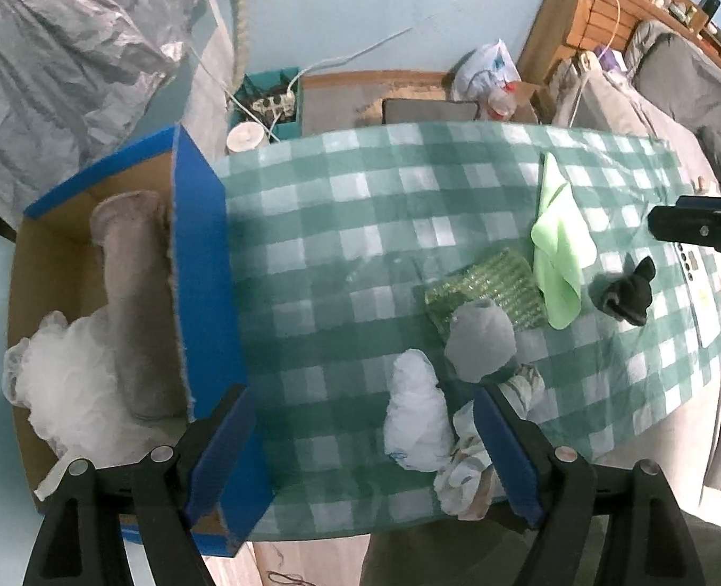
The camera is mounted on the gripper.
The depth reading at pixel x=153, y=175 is 23.9 cm.
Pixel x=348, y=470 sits 24.2 cm from the camera.
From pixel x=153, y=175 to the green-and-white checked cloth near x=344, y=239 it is 19.1 cm.
